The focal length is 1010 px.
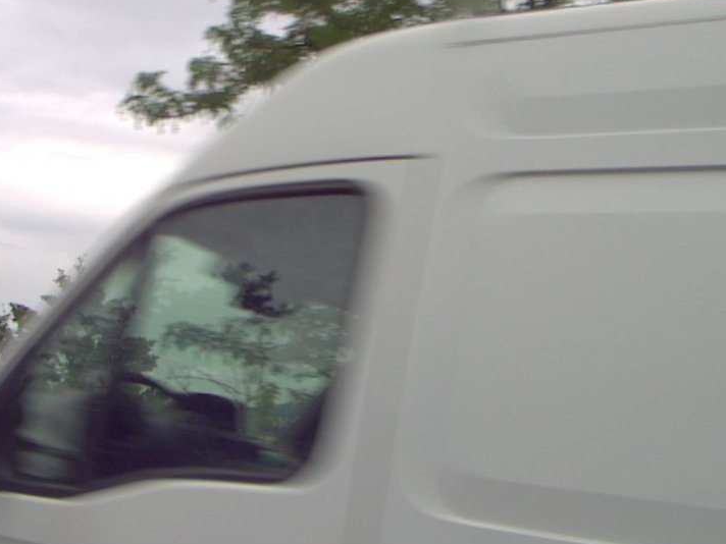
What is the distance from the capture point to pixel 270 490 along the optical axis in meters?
2.02

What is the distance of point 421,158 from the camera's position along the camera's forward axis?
2.17 meters

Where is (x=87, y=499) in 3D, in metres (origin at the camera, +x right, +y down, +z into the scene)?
(-0.63, 0.50, 2.21)

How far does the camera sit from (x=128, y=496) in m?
2.13

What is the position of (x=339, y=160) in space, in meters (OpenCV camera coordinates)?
(-0.06, -0.23, 2.22)

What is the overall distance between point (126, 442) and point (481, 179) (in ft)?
3.32

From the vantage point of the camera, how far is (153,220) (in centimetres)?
240

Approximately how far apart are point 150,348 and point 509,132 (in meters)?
0.94

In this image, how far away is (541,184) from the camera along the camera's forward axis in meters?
2.04

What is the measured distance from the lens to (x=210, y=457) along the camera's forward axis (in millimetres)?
2198

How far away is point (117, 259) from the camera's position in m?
2.37

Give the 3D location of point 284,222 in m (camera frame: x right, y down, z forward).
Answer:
(-0.20, -0.11, 2.47)

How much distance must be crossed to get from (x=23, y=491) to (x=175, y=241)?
0.67 m

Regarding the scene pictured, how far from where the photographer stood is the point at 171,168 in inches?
92.4

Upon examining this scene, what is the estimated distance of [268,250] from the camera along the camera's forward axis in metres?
2.36
